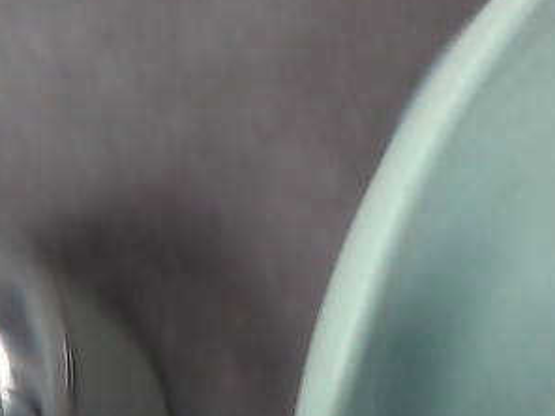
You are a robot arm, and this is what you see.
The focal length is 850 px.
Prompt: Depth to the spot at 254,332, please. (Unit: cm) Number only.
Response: 47.7

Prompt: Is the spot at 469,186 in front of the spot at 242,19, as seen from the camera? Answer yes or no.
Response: Yes

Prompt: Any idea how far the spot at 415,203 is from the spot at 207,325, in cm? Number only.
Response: 40.0

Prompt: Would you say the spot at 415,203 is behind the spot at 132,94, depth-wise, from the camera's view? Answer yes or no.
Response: No

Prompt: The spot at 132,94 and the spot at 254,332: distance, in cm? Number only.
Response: 19.9

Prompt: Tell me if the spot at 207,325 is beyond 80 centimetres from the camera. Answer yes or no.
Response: No

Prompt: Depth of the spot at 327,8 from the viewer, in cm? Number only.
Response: 58.1

